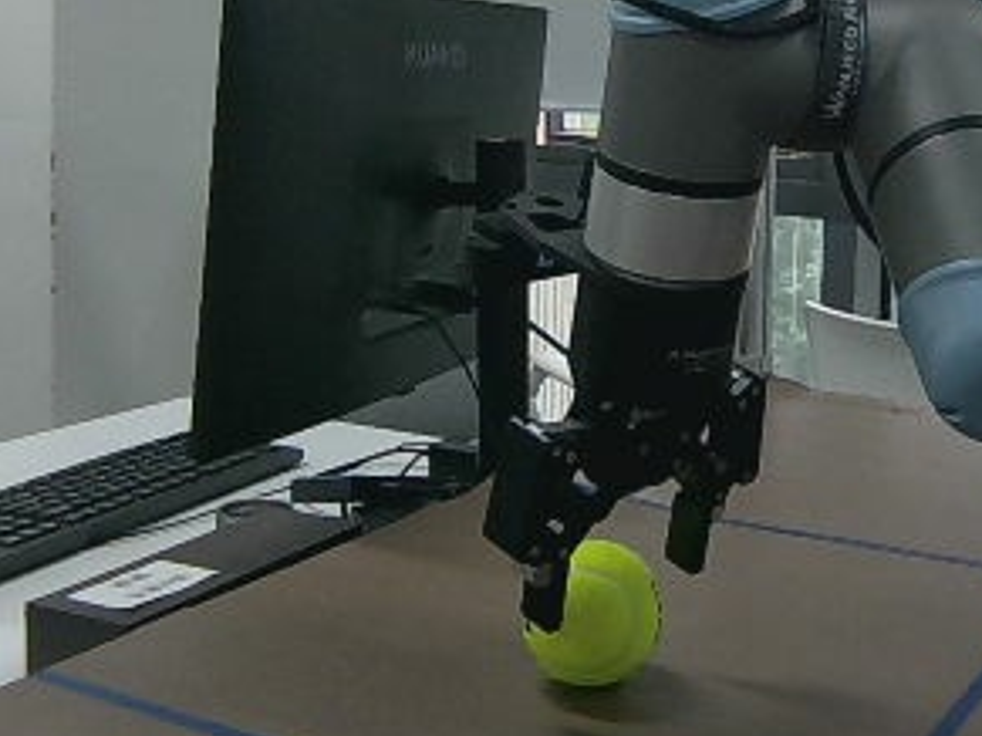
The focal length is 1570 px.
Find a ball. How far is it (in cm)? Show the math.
Pixel: (605, 639)
Endpoints: (560, 684), (643, 557)
Span in the image = sqrt((643 - 560)^2 + (684 - 557)^2) = 152 px
Physical span ≈ 6.9 cm
Distance = focal length * physical span / span in the image = 1570 * 6.9 / 152 = 71.3 cm
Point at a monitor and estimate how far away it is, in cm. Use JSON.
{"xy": [356, 92], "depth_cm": 111.5}
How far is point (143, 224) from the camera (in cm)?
236.6
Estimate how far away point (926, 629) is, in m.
0.825
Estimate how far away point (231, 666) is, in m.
0.752
